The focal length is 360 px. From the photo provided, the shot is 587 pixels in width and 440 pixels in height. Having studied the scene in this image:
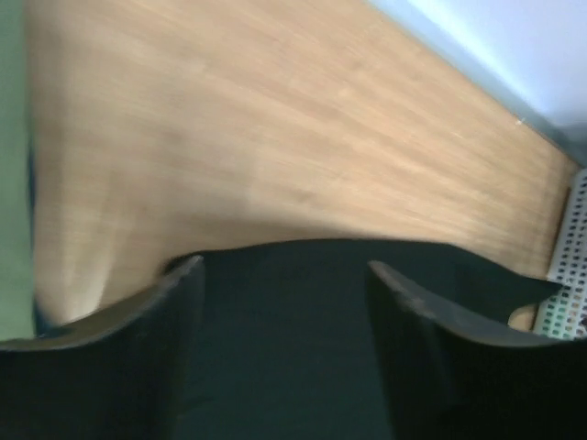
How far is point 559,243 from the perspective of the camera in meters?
0.509

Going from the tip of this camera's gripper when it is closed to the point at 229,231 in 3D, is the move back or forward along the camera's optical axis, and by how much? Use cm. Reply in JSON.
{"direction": "forward", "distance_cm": 9.4}

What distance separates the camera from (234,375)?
258 millimetres

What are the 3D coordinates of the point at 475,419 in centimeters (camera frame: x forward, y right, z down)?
(6.6, 3.4, 3.7)

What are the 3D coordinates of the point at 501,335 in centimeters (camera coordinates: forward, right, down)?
(6.8, 3.9, 2.2)

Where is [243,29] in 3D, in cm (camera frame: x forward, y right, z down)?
(23.0, -3.3, -12.4)

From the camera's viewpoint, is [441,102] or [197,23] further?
[441,102]

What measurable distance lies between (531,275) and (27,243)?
564mm

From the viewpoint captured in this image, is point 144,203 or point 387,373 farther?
point 144,203

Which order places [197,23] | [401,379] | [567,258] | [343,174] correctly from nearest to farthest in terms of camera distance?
[401,379]
[197,23]
[343,174]
[567,258]

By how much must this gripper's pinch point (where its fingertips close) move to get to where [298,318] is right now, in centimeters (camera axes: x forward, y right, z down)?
(13.3, 0.7, 5.8)

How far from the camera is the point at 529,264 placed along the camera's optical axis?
0.487 metres

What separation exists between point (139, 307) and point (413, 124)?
29.9 centimetres

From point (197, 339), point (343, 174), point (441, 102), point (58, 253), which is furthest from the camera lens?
point (441, 102)

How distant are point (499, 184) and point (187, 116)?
366mm

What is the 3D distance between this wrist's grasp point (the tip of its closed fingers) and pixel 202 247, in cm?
10.2

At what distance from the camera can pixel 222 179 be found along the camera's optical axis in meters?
0.236

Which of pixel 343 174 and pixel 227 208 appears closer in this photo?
pixel 227 208

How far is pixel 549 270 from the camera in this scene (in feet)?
1.677

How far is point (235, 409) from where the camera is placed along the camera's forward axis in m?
0.261

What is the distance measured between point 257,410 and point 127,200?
0.182 m

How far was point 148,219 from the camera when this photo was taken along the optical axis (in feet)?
0.700

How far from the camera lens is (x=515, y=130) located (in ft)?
1.389

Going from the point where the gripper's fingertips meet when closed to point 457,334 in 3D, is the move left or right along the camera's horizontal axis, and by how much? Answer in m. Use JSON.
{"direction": "right", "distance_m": 0.036}

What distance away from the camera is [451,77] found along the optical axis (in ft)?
1.142

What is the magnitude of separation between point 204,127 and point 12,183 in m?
0.104

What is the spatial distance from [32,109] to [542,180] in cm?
55.2
